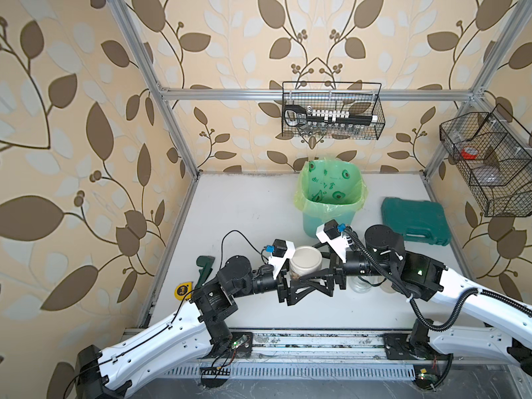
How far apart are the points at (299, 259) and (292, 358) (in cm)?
36.9
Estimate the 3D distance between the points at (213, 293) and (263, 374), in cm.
35.1
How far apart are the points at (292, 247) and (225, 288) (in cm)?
16.5
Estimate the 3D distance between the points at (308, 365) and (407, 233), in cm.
59.0
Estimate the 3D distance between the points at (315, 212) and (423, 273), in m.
0.38
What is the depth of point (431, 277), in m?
0.47
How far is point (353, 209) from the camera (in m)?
0.78
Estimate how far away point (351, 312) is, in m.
0.82
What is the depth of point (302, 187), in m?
0.83
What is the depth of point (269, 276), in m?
0.58
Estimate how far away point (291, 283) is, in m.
0.56
